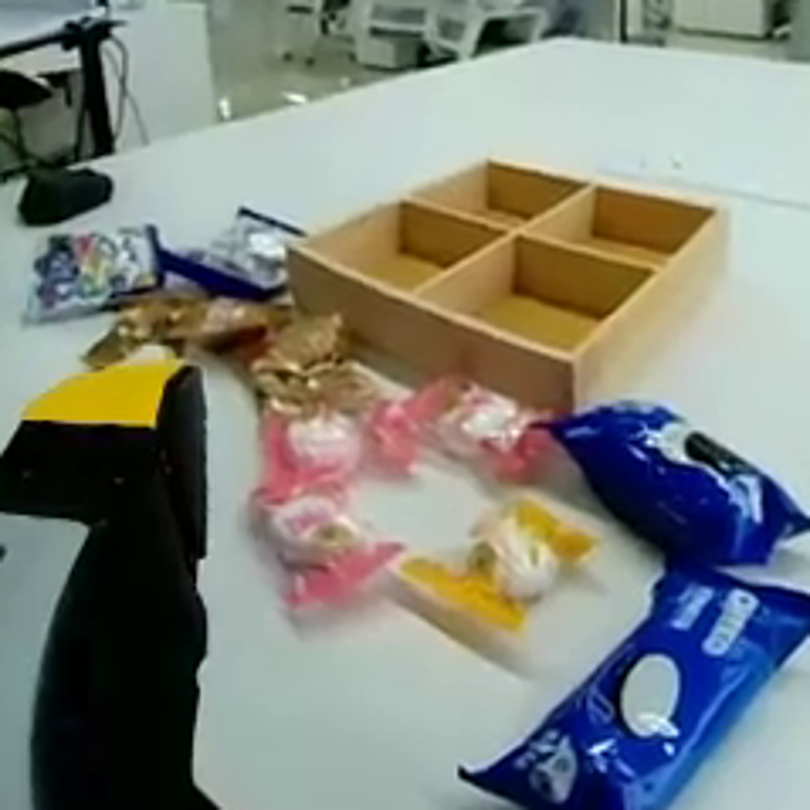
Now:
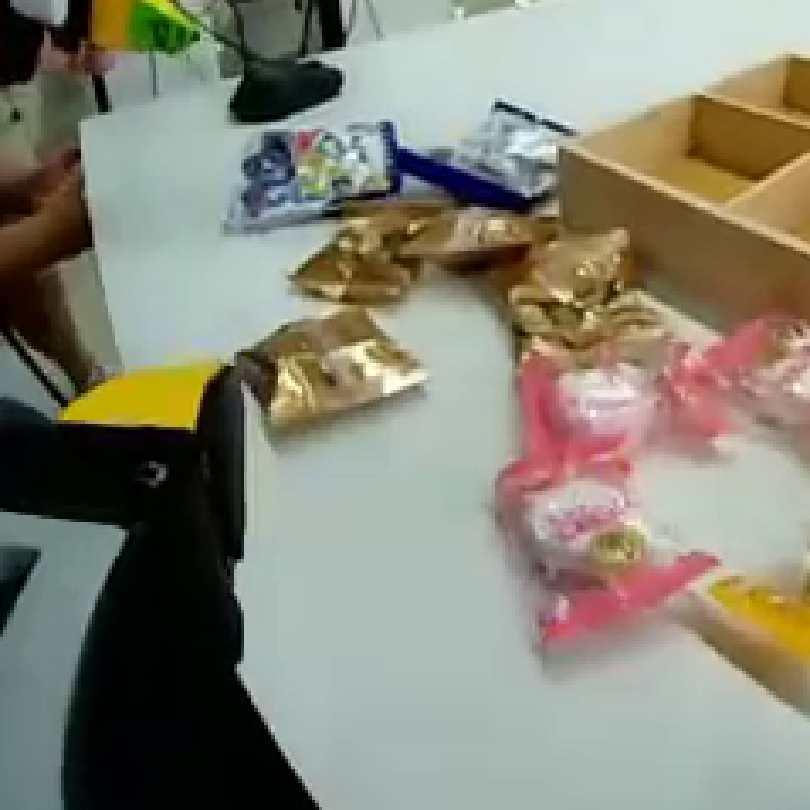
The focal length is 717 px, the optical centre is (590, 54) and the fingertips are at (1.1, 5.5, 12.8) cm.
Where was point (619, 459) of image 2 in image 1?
[334, 481]
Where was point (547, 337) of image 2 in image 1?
[281, 397]
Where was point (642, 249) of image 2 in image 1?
[354, 328]
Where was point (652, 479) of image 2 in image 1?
[361, 495]
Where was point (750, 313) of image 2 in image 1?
[435, 375]
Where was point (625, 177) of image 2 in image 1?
[336, 272]
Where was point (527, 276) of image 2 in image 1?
[265, 352]
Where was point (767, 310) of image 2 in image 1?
[448, 372]
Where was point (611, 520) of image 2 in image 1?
[326, 519]
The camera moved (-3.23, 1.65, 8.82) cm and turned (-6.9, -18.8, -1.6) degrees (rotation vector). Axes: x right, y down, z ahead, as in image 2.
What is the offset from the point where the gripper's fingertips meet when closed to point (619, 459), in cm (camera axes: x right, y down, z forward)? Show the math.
Match in image 1: (334, 481)
Lens distortion: too large to triangulate
Depth ~ 19.9 cm
Right of the camera ~ 0.9 cm
Down from the camera ~ 12.7 cm
From the fingertips = (right, down, depth) - fingertips = (0.9, 12.7, 19.9) - (1.1, 5.5, 12.8) = (-0.2, 7.2, 7.1) cm
Is that point where the fingertips would close? no
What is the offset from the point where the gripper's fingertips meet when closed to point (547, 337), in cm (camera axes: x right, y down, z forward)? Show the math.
Match in image 1: (281, 397)
Lens distortion: too large to triangulate
Depth ~ 26.6 cm
Right of the camera ~ -1.7 cm
Down from the camera ~ 11.1 cm
From the fingertips = (right, down, depth) - fingertips = (-1.7, 11.1, 26.6) - (1.1, 5.5, 12.8) = (-2.8, 5.6, 13.8) cm
Is that point where the fingertips would close? no
